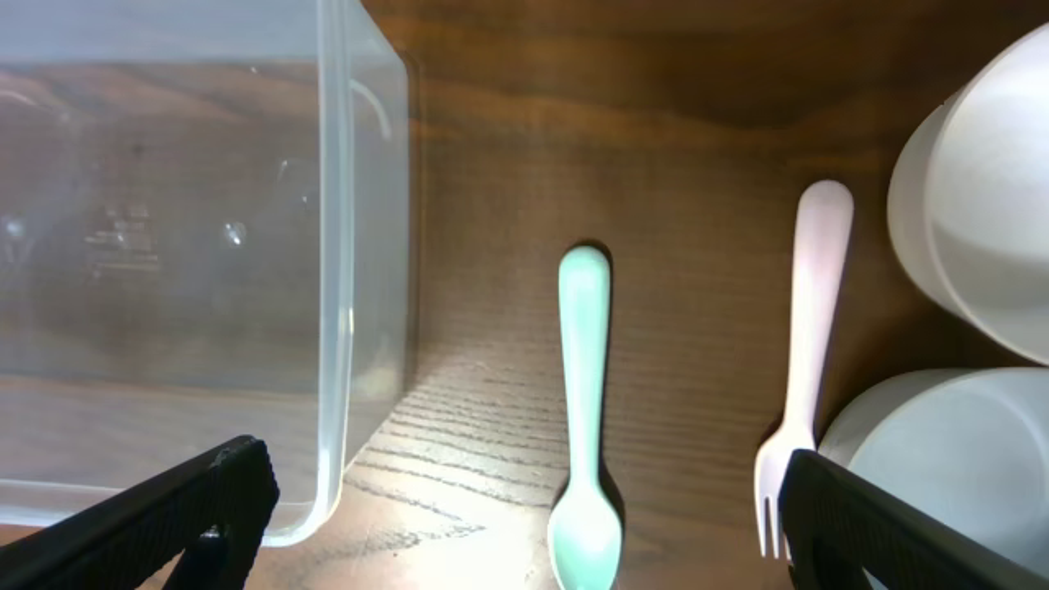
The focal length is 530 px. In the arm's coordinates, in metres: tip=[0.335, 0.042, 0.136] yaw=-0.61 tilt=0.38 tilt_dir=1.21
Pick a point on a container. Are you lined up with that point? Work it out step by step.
Container: pixel (205, 115)
Where the gripper would land: (554, 350)
Gap right in the picture ≈ -0.166 m
Gap up in the picture ≈ 0.110 m
Picture right, in the arm's axes = (cos(yaw), sin(yaw)) = (cos(-0.61), sin(-0.61)) = (0.820, -0.573)
Picture up, in the arm's axes = (-sin(yaw), cos(yaw)) = (0.573, 0.820)
Move = gap right × picture right + gap up × picture up = -0.166 × (0.820, -0.573) + 0.110 × (0.573, 0.820) = (-0.073, 0.185) m
Target = tip + move = (0.335, 0.042) + (-0.073, 0.185) = (0.262, 0.227) m
Distance to move = √((-0.073)² + 0.185²) = 0.199 m
Lined up (within 0.02 m)? 0.199 ≥ 0.02, so no
